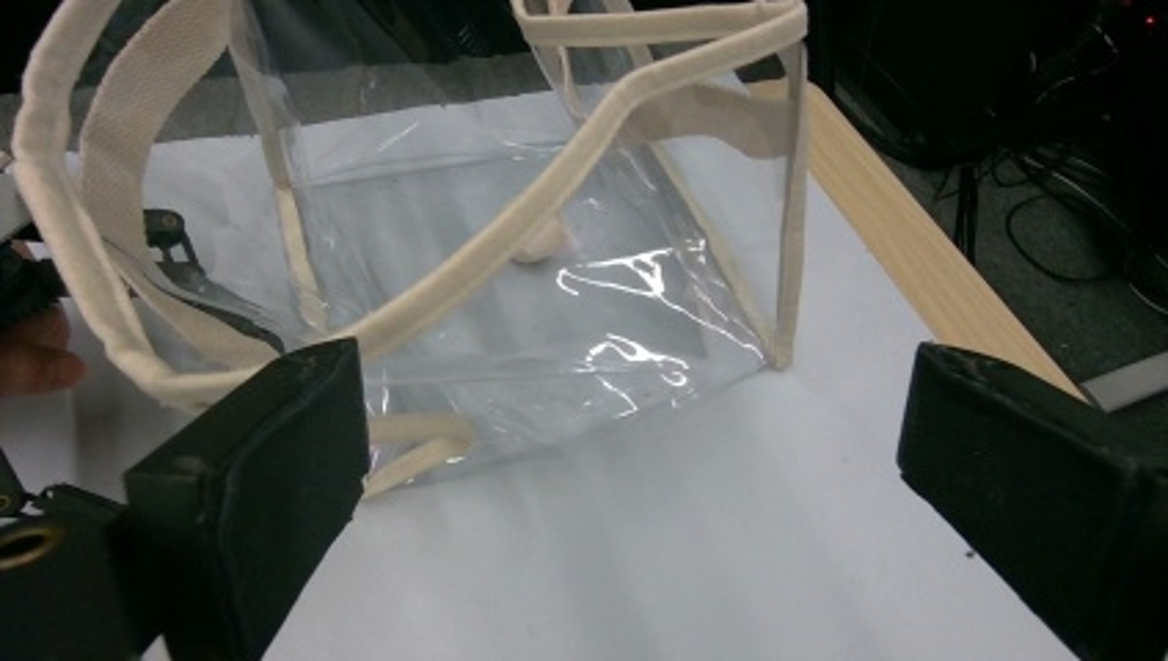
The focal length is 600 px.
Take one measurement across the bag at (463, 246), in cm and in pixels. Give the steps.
True size ≈ 26.5 cm
Opposite edges: (48, 246), (800, 246)
Size in the image = 800 - 48 = 752 px
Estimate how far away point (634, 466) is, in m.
0.308
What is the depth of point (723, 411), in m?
0.331
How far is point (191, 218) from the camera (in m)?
0.347
